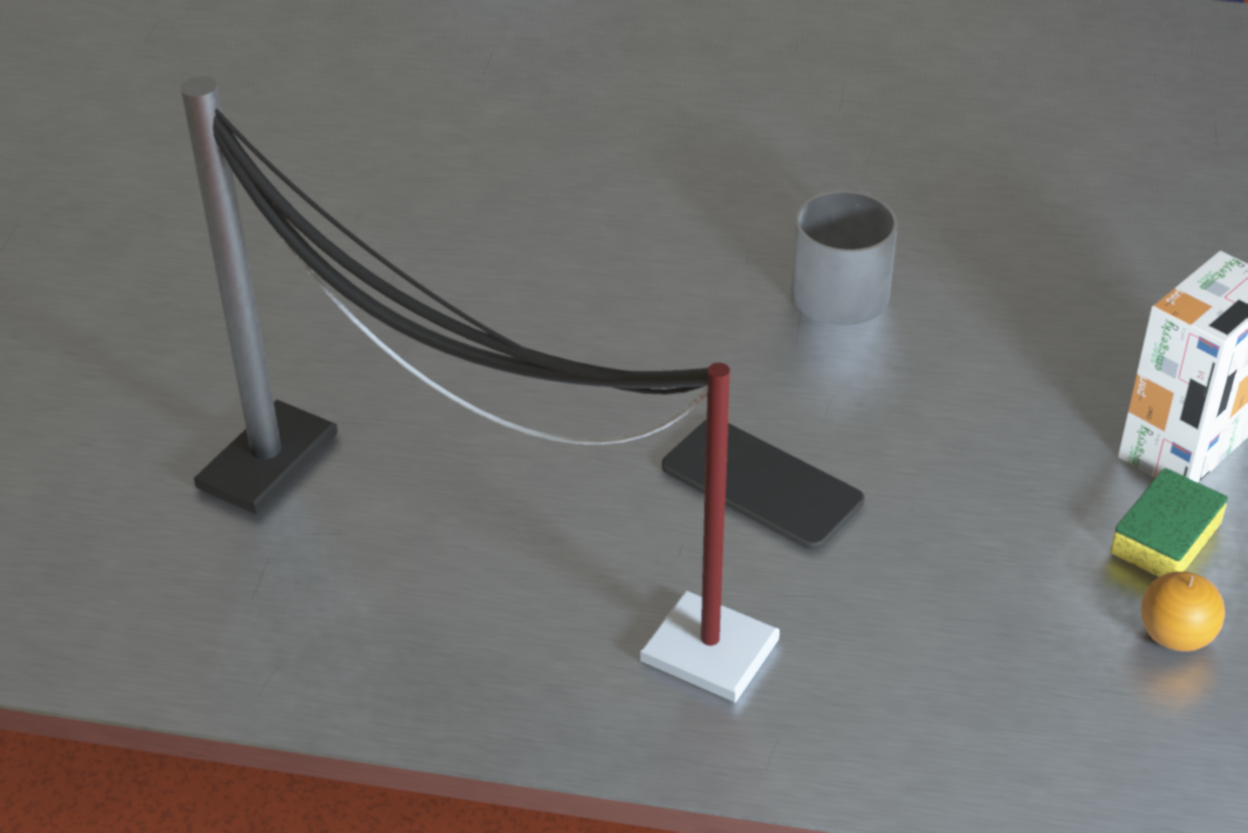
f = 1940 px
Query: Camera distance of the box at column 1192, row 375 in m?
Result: 1.52 metres
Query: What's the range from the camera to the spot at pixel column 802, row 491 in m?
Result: 1.59 metres
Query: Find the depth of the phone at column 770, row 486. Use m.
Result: 1.60 metres
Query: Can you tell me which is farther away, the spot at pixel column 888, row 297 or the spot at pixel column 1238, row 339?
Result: the spot at pixel column 888, row 297
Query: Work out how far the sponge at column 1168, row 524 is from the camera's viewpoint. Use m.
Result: 1.53 metres
